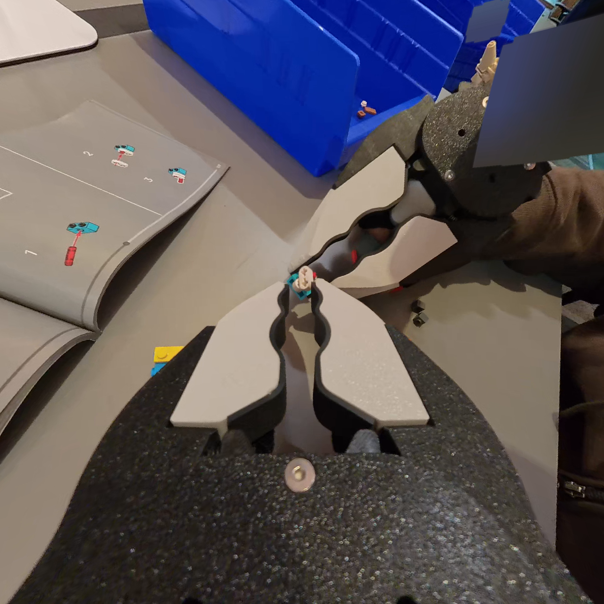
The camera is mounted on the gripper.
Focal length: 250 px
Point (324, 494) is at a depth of 0.047 m.
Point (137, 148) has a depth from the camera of 0.211 m.
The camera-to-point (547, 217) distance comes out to 0.208 m.
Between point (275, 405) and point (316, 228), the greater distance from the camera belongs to point (316, 228).
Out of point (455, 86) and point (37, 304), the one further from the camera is point (455, 86).
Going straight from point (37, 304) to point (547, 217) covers 0.358 m.
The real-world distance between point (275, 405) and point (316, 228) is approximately 0.109 m.
